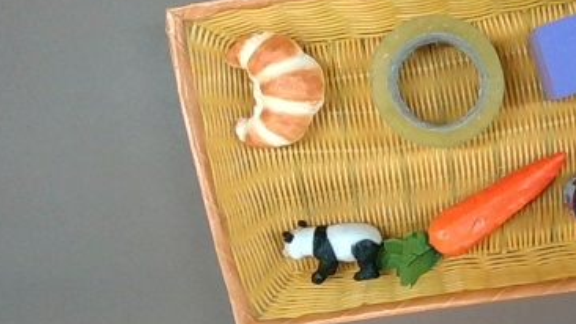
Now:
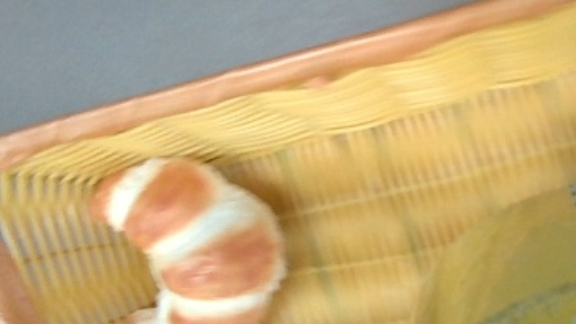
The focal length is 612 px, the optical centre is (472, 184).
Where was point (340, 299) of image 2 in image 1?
[349, 131]
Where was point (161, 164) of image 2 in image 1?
[272, 34]
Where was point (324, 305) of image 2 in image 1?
[340, 134]
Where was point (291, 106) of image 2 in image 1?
[345, 9]
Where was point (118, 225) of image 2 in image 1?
[244, 63]
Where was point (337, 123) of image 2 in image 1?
[364, 29]
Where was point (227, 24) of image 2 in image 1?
out of view
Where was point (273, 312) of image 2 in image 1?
[311, 132]
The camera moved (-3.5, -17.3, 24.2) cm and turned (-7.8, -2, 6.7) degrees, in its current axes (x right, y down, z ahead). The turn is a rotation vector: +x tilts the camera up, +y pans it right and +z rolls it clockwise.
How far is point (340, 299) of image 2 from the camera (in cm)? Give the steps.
Match in image 1: (349, 131)
Lens distortion: small
With the camera's turn undone = (349, 131) rotated by (7.8, 2, -6.7) degrees = (359, 60)
Shift in y = 60 - 299 = -239 px
Pixels from centre = 60 - 184 = -124 px
Depth = (focal length · move down - pixels from centre · move ahead) / shift = (612 · (-17.3) - (-124) · 24.2) / (-239) = (-10587.6 - (-3000.8)) / (-239) = -7586.8 / (-239) = 31.7 cm
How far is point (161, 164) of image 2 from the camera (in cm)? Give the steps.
Match in image 1: (272, 34)
Lens distortion: small
With the camera's turn undone = (272, 34) rotated by (7.8, 2, -6.7) degrees = (266, -31)
Shift in y = -31 - 164 = -195 px
Pixels from centre = -31 - 184 = -215 px
Depth = (focal length · move down - pixels from centre · move ahead) / shift = (612 · (-17.3) - (-215) · 24.2) / (-195) = (-10587.6 - (-5203)) / (-195) = -5384.6 / (-195) = 27.6 cm
